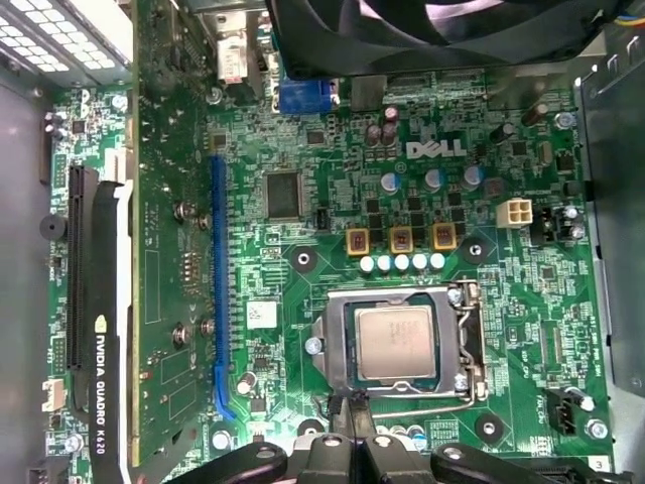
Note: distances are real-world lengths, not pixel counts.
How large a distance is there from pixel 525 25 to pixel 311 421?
164mm

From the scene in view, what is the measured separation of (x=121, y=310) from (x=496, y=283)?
0.477ft

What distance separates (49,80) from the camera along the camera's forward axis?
0.607ft

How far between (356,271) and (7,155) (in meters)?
0.162

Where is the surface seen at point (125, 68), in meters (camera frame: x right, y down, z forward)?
(-0.090, -0.081, 0.179)

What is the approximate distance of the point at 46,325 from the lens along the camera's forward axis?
0.591 feet

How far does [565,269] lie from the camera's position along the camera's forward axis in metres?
0.172

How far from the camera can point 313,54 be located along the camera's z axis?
12.0 cm

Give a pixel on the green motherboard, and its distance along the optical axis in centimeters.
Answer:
(334, 151), 18.2 centimeters

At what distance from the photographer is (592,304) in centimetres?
17.0

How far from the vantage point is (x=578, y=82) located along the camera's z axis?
0.187 meters

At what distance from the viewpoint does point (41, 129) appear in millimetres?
188

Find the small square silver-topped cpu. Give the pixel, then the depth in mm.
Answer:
(395, 343), 167 mm

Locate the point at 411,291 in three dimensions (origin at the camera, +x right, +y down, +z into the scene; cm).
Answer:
(3.8, 1.9, 17.1)

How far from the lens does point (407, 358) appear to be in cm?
16.6

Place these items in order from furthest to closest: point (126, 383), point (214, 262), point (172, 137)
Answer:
point (214, 262)
point (172, 137)
point (126, 383)

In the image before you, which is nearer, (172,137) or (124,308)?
(124,308)

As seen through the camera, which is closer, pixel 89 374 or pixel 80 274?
pixel 89 374

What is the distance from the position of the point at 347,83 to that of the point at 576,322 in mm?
145
